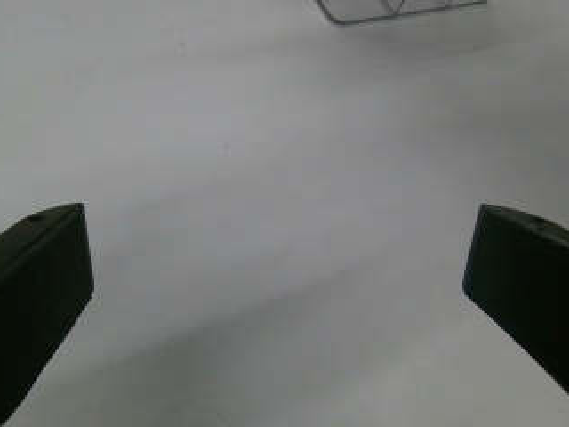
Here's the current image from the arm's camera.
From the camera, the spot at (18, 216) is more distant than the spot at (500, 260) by 4.8 centimeters.
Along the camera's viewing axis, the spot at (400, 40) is 23.4 centimeters out.
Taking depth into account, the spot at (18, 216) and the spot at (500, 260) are 15.4 centimeters apart.
